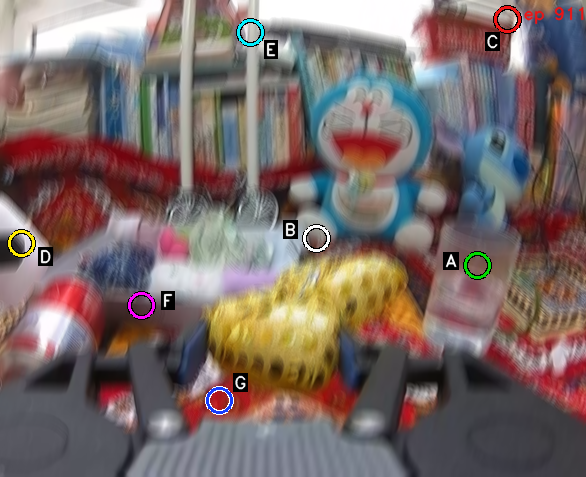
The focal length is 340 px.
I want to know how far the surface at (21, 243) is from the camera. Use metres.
0.157
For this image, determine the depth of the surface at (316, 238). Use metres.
0.498
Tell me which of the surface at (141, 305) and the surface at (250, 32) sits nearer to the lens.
surface at (141, 305)
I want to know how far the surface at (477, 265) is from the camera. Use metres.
0.240
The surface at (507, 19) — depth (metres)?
0.631
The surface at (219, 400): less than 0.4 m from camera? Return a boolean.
True
